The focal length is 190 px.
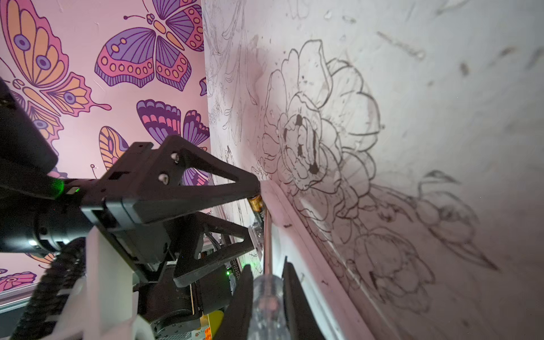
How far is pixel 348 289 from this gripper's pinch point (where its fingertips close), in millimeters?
43

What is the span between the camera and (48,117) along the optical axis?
384 millimetres

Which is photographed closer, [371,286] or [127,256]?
[371,286]

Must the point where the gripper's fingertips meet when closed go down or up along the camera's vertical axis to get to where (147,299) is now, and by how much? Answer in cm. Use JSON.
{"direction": "down", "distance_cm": 13.3}

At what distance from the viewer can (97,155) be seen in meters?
0.449

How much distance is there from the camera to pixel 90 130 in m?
0.421

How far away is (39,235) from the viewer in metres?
0.135

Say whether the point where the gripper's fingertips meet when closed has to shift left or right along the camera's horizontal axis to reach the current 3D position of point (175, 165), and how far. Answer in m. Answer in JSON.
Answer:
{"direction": "left", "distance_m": 0.068}

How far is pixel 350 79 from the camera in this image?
79 mm

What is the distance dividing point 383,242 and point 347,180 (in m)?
0.027

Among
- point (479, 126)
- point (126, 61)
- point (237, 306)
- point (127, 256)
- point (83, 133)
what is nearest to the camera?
point (479, 126)

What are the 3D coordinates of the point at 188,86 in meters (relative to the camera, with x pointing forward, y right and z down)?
(0.460, -0.189, -0.178)

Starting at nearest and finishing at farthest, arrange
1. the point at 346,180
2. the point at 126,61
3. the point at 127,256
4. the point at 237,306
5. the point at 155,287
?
the point at 237,306 < the point at 346,180 < the point at 127,256 < the point at 155,287 < the point at 126,61

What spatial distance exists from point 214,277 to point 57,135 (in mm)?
431

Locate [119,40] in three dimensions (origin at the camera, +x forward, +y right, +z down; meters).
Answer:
(0.375, -0.289, -0.230)

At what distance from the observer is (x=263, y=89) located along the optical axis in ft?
0.512

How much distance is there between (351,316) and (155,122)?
0.515 meters

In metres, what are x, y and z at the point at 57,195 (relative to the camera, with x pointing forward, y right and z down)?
(0.142, -0.156, 0.021)

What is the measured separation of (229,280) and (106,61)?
0.460 m

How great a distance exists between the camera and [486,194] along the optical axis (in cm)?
4.7

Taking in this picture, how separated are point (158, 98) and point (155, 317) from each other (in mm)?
399

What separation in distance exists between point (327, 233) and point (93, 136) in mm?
539

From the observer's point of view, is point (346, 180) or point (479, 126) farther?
point (346, 180)

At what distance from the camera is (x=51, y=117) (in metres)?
0.386

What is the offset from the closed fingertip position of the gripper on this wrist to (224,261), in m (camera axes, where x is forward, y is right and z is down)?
(0.080, -0.037, 0.032)

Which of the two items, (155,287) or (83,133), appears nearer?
(155,287)

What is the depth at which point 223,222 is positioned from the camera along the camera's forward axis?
201 millimetres
